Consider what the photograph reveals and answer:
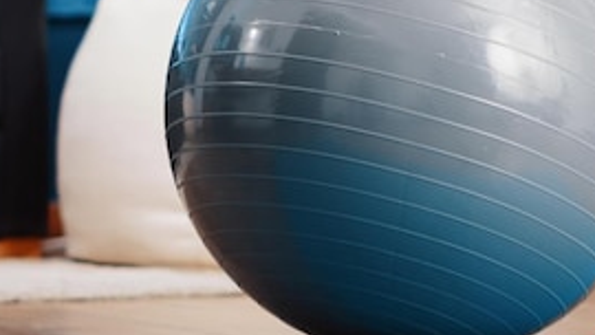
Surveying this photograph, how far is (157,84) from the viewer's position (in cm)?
429

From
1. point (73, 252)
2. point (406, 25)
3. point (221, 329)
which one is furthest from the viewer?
point (73, 252)

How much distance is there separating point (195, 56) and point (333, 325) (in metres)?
0.33

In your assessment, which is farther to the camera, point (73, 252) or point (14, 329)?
point (73, 252)

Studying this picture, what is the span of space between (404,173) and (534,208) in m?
0.15

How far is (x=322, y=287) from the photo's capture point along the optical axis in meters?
2.34

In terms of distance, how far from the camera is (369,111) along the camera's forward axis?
2.21 meters

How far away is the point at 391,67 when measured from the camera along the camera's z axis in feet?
7.24

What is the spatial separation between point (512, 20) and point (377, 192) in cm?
22

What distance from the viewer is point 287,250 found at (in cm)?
232

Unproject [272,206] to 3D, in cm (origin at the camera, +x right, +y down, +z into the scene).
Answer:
(-3, 4, 229)

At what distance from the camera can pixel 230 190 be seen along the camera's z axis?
7.63 ft

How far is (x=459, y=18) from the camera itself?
7.27ft

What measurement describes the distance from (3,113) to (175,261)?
63 cm

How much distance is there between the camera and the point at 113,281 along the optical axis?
3833mm

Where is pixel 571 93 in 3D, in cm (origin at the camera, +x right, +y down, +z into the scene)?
(28, -8, 225)

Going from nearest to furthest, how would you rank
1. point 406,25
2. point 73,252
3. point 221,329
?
point 406,25
point 221,329
point 73,252

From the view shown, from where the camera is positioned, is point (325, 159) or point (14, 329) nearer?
point (325, 159)

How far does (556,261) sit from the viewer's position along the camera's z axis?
2320 mm

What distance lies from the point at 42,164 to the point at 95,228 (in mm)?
397

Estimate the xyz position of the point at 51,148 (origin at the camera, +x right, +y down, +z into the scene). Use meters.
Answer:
(-0.63, -0.05, 5.68)

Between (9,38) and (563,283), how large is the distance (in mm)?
2454

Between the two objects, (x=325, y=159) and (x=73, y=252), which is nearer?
(x=325, y=159)
